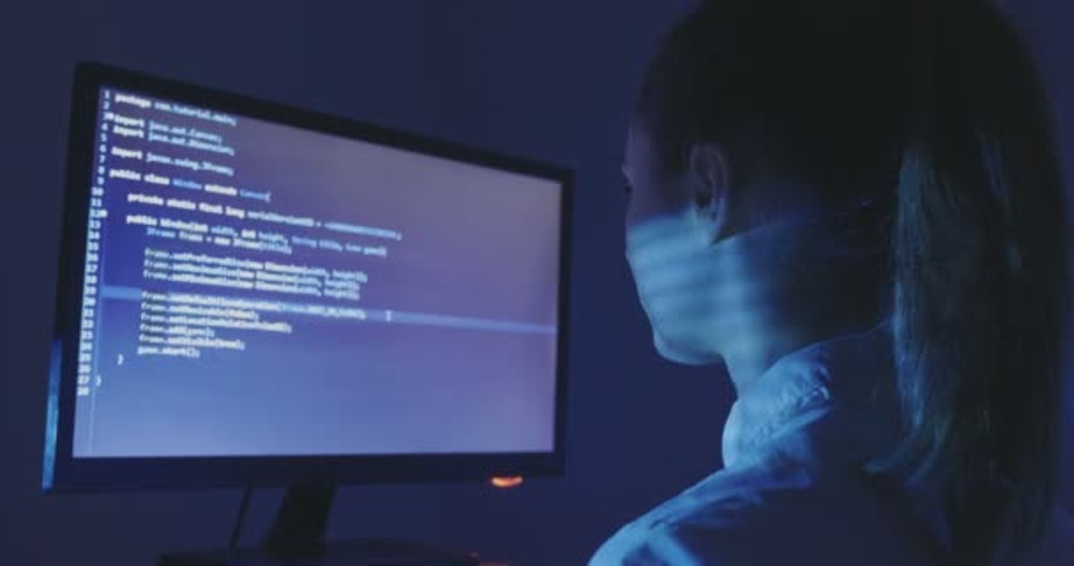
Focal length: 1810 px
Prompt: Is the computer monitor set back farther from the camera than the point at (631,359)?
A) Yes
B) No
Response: B

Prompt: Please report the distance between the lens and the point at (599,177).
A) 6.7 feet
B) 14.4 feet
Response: A

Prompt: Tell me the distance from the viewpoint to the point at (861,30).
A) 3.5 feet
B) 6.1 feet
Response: A

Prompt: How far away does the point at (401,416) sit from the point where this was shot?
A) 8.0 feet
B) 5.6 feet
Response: B

